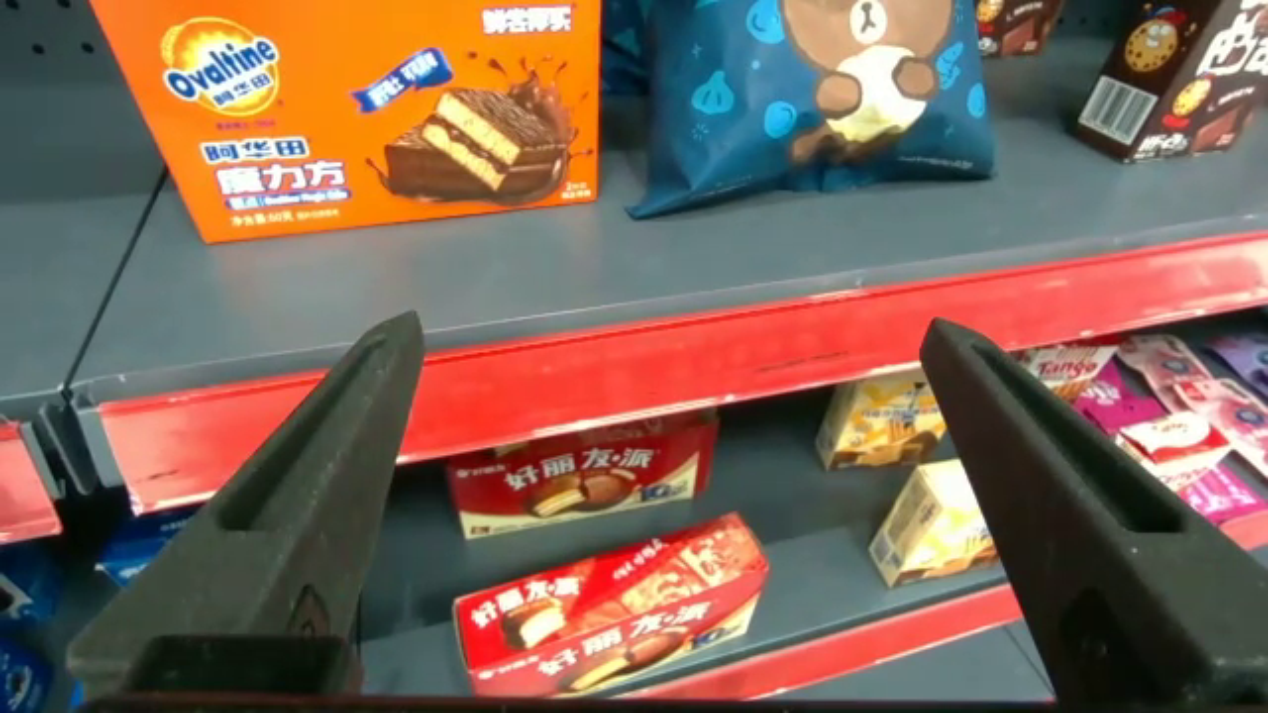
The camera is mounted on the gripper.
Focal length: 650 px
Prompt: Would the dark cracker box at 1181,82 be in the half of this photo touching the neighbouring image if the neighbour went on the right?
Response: yes

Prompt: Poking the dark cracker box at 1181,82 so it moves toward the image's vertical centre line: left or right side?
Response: right

